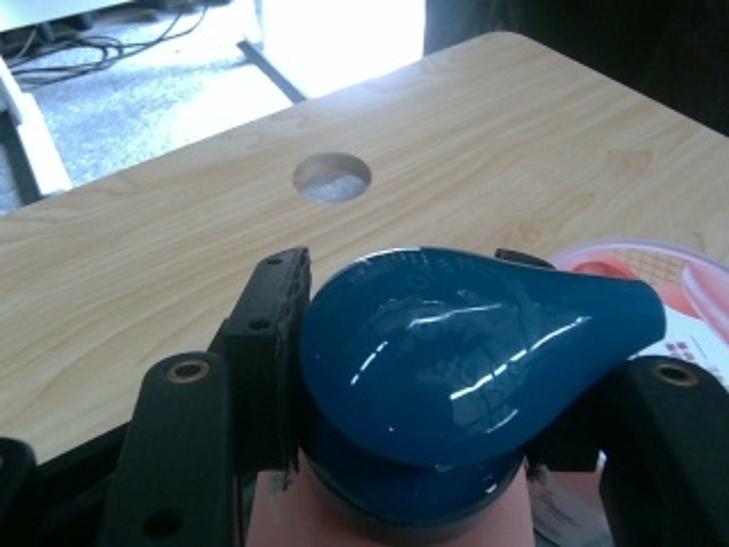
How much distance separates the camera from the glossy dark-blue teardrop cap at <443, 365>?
7.0 centimeters.

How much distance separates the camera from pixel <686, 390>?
6.7 centimeters.

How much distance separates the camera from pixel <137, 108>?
142.2 centimeters.

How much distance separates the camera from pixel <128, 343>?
23.5 centimeters.

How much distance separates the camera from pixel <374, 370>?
6.9 centimeters.

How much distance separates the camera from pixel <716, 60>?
104.3 centimeters.

